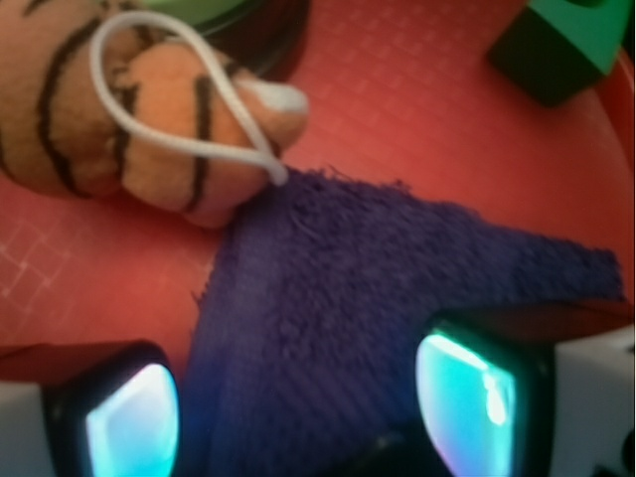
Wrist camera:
> Which of the plush tiger near <164, 104> and the green block near <571, 41> is at the greater distance from the camera?
The green block.
> Say how far the green block near <571, 41> is from the purple cloth near <378, 288>. (in cm)
8.8 centimeters.
> Depth to the purple cloth near <378, 288>, please. (in cm)
7.2 centimeters.
> Give the depth of point <344, 378> relative to the camera. (in cm)
6.6 centimeters.
> Checking: how far is point <180, 223> from my camera right now, in cm?
8.6 centimeters.
> Would you say point <333, 354> is behind point <71, 57>, depth-wise, from the camera's view?
Yes.
> How far into the scene is point <501, 285>, counting from the camera, in cm?
7.4 centimeters.
